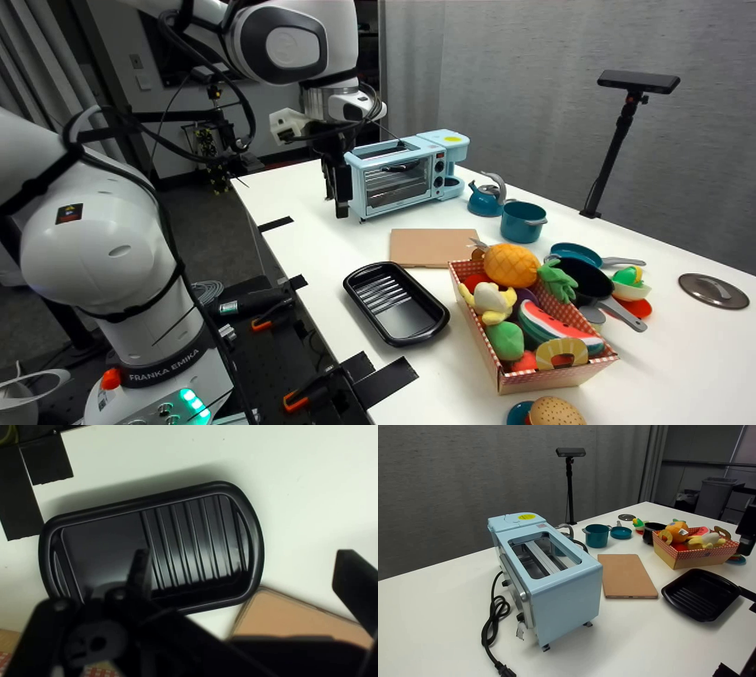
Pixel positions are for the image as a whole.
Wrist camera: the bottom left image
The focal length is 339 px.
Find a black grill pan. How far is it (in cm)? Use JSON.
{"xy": [151, 539], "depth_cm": 40.7}
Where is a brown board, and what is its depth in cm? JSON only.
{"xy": [292, 616], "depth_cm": 42.6}
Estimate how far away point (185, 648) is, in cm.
8.4
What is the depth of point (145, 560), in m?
0.141
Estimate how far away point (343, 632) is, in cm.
43.3
